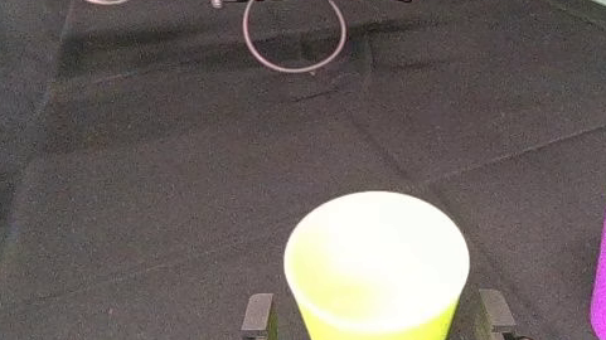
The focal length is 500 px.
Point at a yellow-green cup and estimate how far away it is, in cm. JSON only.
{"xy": [377, 262], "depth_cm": 20.3}
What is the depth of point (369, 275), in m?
0.202
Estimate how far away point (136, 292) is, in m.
0.268
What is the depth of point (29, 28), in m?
0.836
